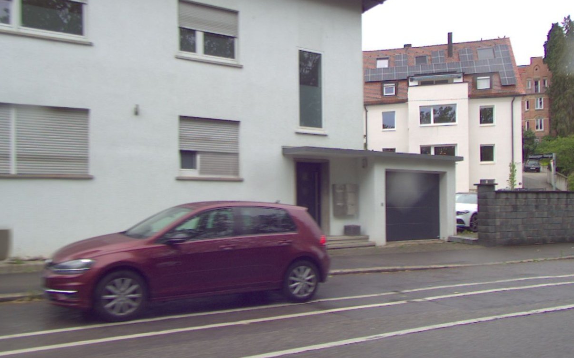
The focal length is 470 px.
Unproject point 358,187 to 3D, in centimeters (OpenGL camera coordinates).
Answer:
(222, -24, -1480)

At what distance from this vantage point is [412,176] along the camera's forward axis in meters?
15.7

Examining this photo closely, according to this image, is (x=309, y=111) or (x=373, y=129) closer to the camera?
(x=309, y=111)

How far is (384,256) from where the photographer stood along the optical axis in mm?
11537

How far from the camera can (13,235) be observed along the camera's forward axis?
983 centimetres

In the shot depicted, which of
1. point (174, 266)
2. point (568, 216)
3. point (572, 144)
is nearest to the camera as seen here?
point (174, 266)

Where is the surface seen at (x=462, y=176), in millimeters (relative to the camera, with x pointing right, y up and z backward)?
(13837, 214, -37993)

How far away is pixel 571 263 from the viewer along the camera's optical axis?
11.5 m

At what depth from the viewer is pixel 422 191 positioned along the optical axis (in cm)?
1585

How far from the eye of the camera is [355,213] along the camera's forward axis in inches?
586

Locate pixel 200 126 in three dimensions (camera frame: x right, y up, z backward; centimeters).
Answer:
(-229, 134, -1237)

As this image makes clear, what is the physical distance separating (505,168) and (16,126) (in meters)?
37.0

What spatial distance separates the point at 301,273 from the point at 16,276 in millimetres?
6825

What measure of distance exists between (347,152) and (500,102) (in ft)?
96.4

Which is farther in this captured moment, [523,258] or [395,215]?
[395,215]

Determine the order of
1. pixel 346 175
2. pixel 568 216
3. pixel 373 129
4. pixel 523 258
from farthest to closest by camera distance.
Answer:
1. pixel 373 129
2. pixel 568 216
3. pixel 346 175
4. pixel 523 258

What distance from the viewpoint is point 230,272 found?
20.8ft

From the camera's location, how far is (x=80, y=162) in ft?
35.1

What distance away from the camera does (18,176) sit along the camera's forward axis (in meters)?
9.94

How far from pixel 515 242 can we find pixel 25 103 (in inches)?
568

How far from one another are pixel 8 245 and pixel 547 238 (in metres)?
16.1

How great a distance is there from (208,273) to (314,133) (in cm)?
863

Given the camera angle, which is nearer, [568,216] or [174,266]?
[174,266]
